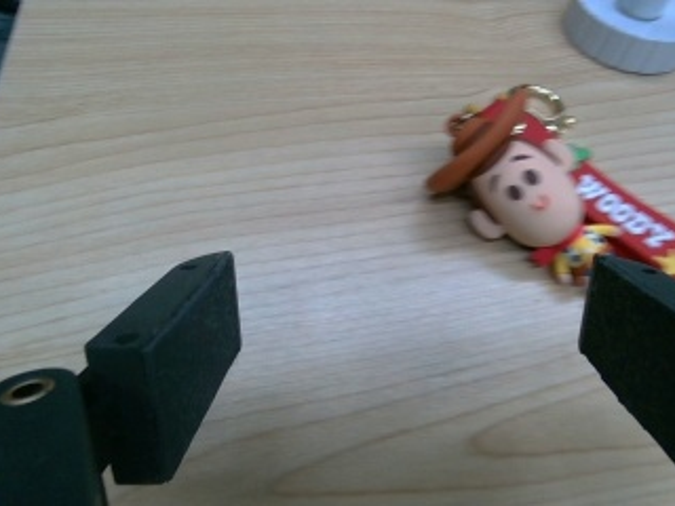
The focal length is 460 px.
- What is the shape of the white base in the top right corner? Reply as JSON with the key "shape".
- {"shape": "round"}
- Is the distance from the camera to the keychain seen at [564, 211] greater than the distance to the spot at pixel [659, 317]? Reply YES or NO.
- YES.
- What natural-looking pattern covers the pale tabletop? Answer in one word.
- Woodgrain
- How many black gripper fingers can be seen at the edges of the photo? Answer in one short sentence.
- There are two black gripper fingers.
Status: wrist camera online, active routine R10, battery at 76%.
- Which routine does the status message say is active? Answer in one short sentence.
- The active routine is R10.
